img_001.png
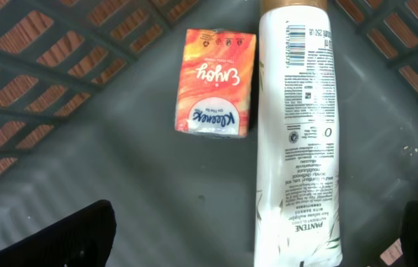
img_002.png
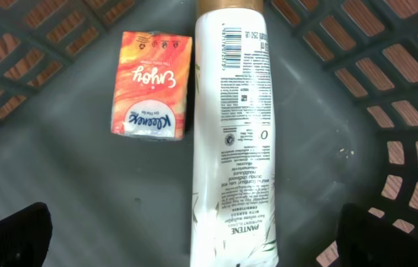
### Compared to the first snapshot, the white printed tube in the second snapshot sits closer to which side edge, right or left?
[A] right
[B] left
B

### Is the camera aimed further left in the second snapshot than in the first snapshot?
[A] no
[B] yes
A

